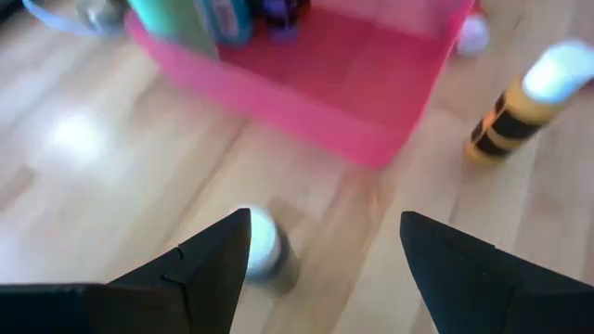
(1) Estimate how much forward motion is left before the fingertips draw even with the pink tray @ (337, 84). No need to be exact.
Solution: Depth-wise, along the approach, the pink tray @ (337, 84) lies in front of the fingers by 8 in.
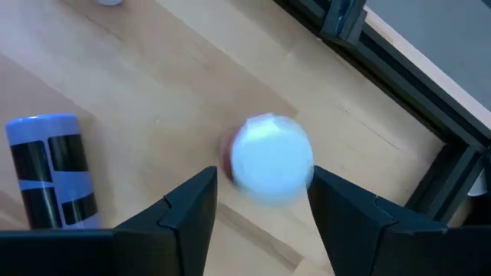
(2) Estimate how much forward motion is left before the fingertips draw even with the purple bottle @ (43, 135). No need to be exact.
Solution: Depth-wise, along the approach, the purple bottle @ (43, 135) lies in front of the fingers by 1 in.
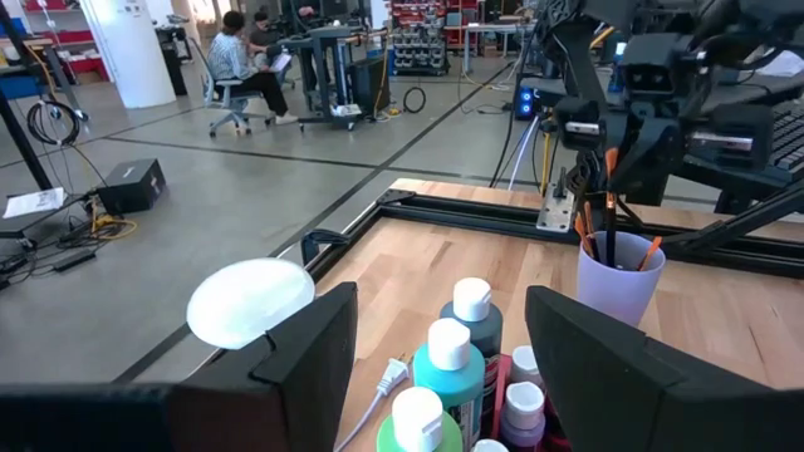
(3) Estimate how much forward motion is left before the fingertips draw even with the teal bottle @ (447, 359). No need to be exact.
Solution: Depth-wise, along the approach, the teal bottle @ (447, 359) lies in front of the fingers by 5 in.
